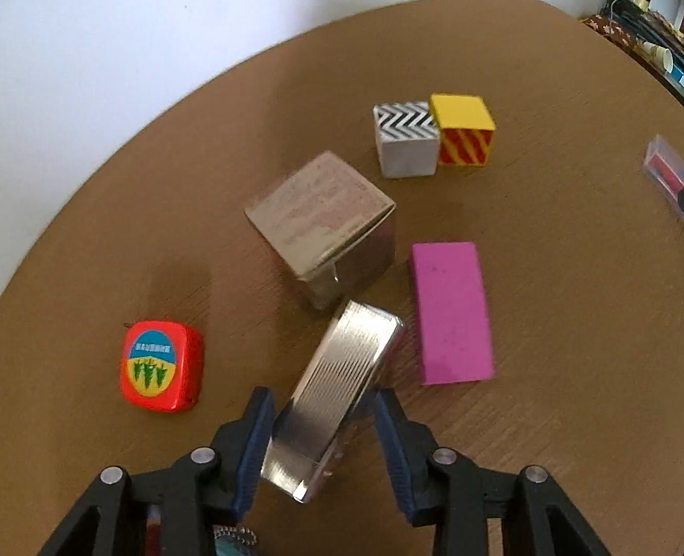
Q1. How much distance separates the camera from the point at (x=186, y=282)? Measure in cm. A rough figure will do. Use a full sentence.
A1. The camera sees the point at (x=186, y=282) at a depth of 16 cm.

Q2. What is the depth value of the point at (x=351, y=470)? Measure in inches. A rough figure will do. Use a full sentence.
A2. From where the picture was taken, the point at (x=351, y=470) is about 5 in away.

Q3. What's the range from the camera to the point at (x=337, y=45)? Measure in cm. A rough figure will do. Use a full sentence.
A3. The range from the camera to the point at (x=337, y=45) is 23 cm.

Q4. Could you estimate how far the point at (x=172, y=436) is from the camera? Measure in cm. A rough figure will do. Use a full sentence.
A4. From the viewpoint of this photo, the point at (x=172, y=436) is 13 cm away.

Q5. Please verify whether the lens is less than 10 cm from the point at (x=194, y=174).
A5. no

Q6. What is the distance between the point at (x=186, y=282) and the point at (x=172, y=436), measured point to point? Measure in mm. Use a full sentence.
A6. Between the point at (x=186, y=282) and the point at (x=172, y=436), the distance is 86 mm.

